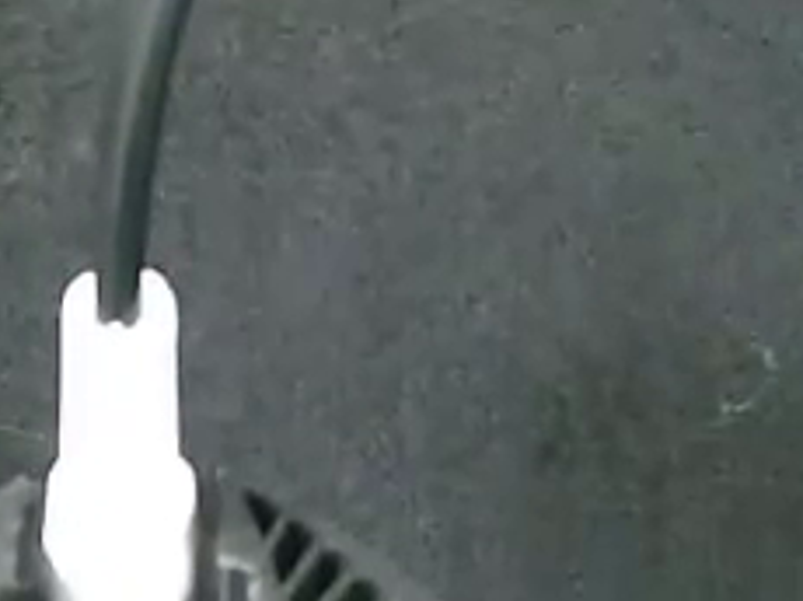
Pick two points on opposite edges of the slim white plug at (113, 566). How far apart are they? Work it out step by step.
Real size ≈ 1.2 cm
Endpoints: (43, 566), (200, 566)
Apparent size = 200 − 43 = 157 px
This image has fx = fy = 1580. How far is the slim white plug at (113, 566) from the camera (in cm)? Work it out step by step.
Depth = focal length × real size / apparent size = 1580 × 1.2 / 157 = 12.1 cm
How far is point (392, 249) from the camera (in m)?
0.21
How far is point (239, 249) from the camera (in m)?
0.21
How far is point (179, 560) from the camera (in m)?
0.12
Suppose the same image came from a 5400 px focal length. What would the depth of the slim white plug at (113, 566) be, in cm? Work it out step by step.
Depth = focal length × real size / apparent size = 5400 × 1.2 / 157 = 41.3 cm
